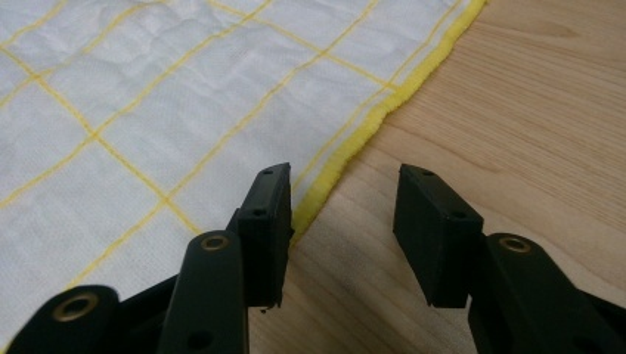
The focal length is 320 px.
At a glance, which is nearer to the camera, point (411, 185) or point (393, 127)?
point (411, 185)

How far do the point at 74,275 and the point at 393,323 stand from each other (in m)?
0.104

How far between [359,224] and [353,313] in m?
0.029

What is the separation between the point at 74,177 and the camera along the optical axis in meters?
0.123

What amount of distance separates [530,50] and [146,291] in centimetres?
18.0

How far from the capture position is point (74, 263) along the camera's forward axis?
0.107 meters

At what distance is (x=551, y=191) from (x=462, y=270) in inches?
2.78

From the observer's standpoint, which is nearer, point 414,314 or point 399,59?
point 414,314

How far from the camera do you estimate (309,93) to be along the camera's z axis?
139 mm

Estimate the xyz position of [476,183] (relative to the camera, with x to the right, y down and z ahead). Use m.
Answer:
(0.060, 0.003, 0.116)

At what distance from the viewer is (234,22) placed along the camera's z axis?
16.7cm

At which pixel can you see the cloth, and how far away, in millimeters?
(148,95), 144 millimeters

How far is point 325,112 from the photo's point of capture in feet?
0.437

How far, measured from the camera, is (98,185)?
0.397 ft

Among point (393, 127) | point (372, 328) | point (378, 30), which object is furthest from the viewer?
point (378, 30)

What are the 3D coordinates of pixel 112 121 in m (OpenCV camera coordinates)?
(-0.085, -0.024, 0.136)

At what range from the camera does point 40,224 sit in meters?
0.114

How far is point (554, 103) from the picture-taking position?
13.3 centimetres
